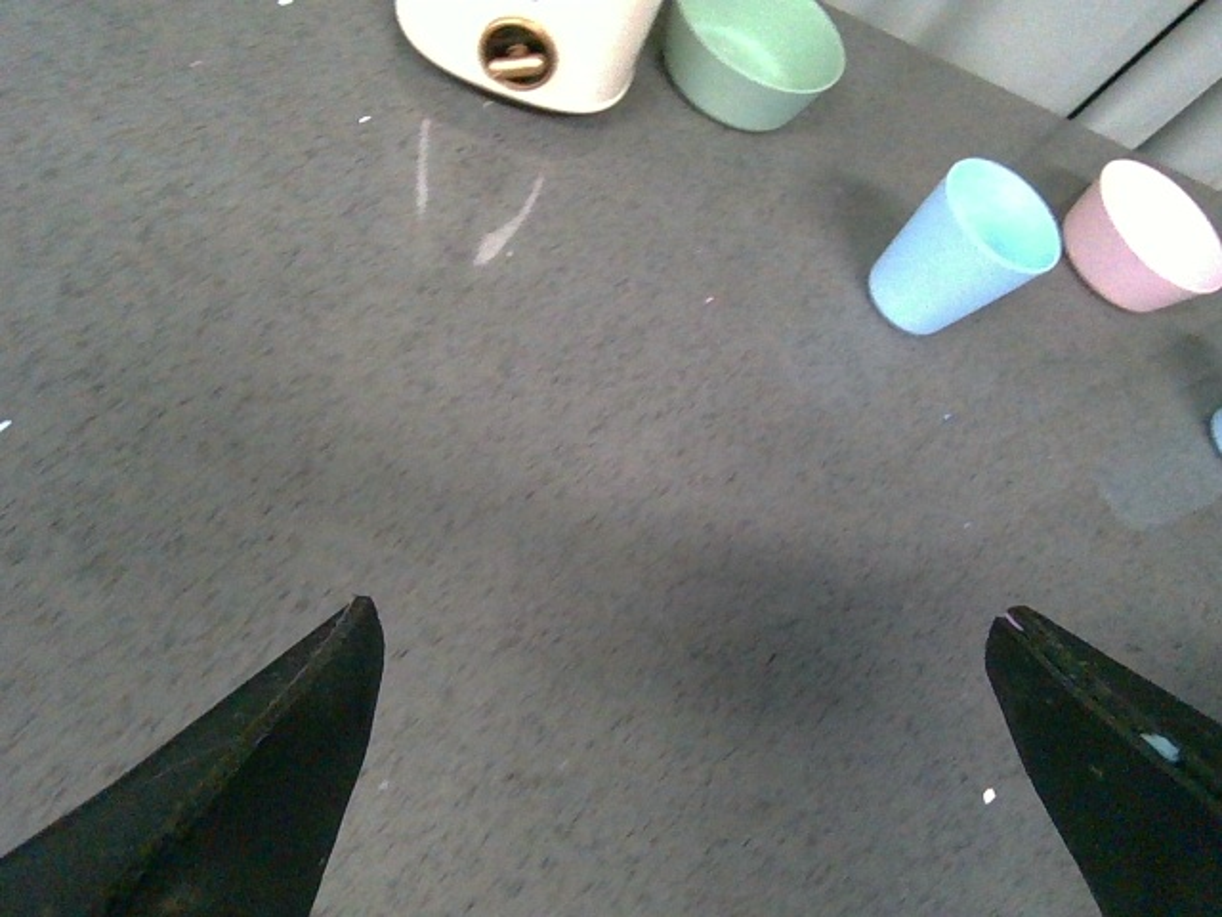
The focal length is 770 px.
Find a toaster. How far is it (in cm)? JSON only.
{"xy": [558, 56], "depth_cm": 38.0}
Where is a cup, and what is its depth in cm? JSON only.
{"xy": [961, 247], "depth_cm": 38.3}
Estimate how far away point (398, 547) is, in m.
0.30
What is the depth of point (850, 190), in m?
0.49
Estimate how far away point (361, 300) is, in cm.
33.4
